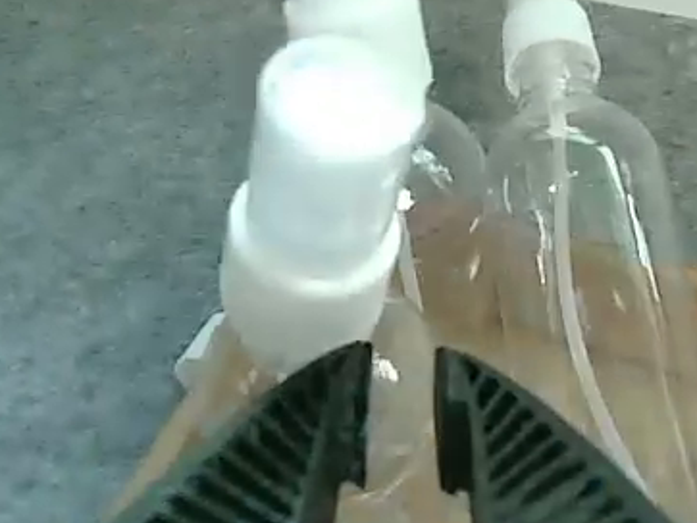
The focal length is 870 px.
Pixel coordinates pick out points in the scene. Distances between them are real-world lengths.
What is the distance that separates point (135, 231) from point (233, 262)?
179mm

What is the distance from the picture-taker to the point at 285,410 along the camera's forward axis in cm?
11.0

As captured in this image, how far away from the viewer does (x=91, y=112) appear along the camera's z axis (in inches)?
12.68

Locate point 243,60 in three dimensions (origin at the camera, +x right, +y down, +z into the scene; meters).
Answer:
(-0.039, -0.076, 0.330)

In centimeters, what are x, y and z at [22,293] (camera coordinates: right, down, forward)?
(-9.7, 0.9, 27.8)

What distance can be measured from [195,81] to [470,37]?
0.103m

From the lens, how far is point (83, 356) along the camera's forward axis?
0.261 metres

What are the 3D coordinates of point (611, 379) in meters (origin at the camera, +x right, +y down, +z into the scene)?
(0.068, 0.031, 0.221)

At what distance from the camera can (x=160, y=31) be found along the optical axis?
1.135ft

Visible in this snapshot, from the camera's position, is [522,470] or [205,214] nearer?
[522,470]

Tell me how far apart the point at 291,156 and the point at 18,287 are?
0.203 m

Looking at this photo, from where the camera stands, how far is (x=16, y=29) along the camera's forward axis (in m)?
0.355

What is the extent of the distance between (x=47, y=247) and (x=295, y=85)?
207mm

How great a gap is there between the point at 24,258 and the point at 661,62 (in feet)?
0.732

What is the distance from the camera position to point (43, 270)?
28.2cm

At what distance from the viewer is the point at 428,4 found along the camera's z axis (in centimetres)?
33.6

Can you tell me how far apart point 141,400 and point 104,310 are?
0.034 m

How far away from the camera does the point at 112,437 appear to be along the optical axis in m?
0.245

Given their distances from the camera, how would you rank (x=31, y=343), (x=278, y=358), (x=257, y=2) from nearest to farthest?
1. (x=278, y=358)
2. (x=31, y=343)
3. (x=257, y=2)

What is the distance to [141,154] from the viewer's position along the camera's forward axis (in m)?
0.306

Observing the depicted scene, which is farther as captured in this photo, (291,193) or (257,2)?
(257,2)

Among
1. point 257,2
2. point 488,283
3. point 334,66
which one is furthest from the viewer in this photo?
point 257,2

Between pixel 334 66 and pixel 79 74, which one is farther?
pixel 79 74
